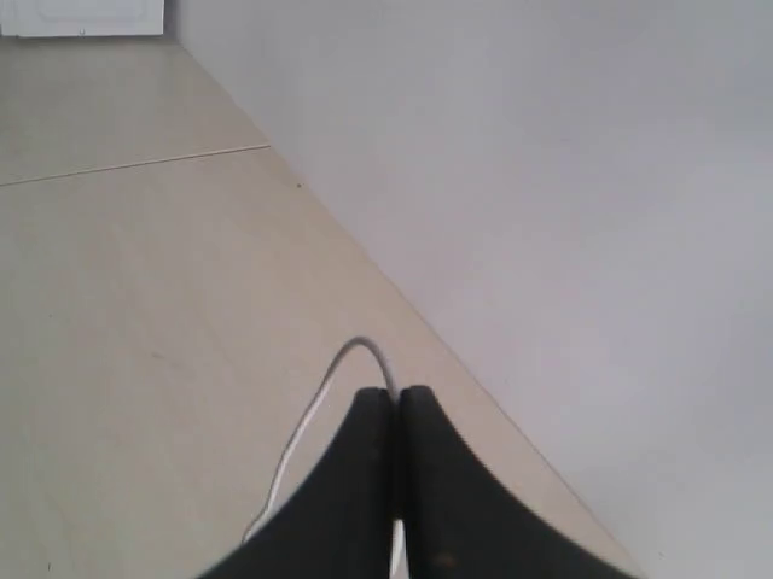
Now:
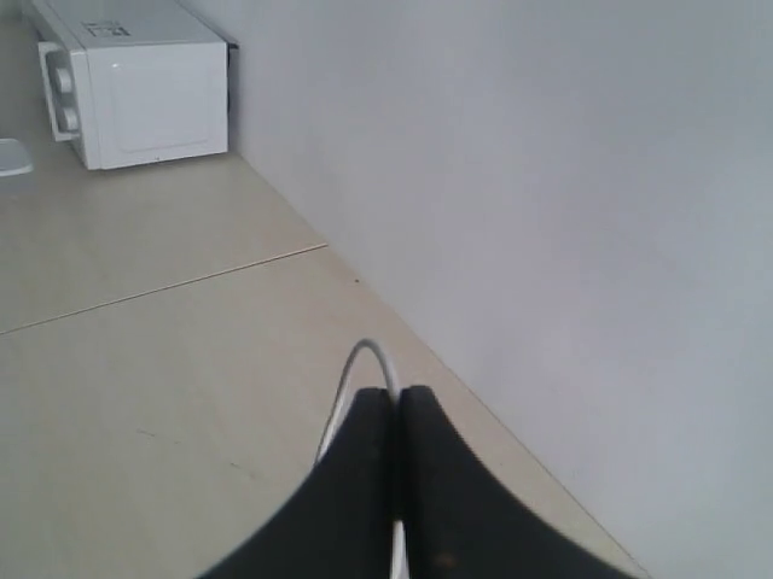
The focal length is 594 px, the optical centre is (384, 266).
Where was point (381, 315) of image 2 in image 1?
[321, 222]
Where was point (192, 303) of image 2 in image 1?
[116, 191]
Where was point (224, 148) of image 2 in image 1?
[159, 31]
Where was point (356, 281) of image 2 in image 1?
[298, 186]
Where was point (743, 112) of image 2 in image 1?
[722, 15]
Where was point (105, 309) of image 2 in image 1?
[16, 188]
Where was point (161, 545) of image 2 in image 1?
[71, 433]
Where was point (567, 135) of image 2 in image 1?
[536, 32]
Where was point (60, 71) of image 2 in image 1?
out of view
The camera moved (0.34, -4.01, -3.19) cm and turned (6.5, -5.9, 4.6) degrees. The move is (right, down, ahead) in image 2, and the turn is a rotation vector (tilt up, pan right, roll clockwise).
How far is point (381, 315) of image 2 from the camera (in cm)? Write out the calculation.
In image 1: (321, 222)
Lens distortion: small
Corrected for the turn = (321, 222) rotated by (-6.5, 5.9, -4.6) degrees = (382, 292)
Disparity in y = 292 - 315 = -23 px
Pixels from centre = 292 - 266 = 26 px
Depth = (focal length * move down - pixels from centre * move ahead) / disparity = (594 * (-4.01) - 26 * (-3.19)) / (-23) = (-2381.94 - (-82.94)) / (-23) = -2299 / (-23) = 100.0 cm
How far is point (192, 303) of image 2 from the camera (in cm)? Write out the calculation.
In image 1: (116, 191)
Lens distortion: small
Corrected for the turn = (116, 191) rotated by (-6.5, 5.9, -4.6) degrees = (186, 279)
Disparity in y = 279 - 303 = -24 px
Pixels from centre = 279 - 266 = 13 px
Depth = (focal length * move down - pixels from centre * move ahead) / disparity = (594 * (-4.01) - 13 * (-3.19)) / (-24) = (-2381.94 - (-41.47)) / (-24) = -2340.47 / (-24) = 97.5 cm
